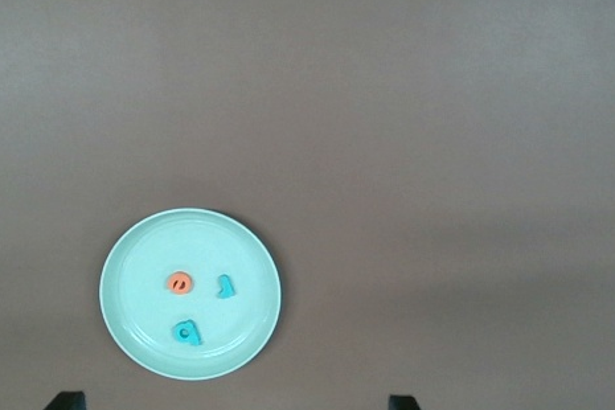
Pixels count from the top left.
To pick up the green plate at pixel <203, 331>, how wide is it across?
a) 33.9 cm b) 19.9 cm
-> b
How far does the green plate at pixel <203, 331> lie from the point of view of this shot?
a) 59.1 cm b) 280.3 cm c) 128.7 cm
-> a
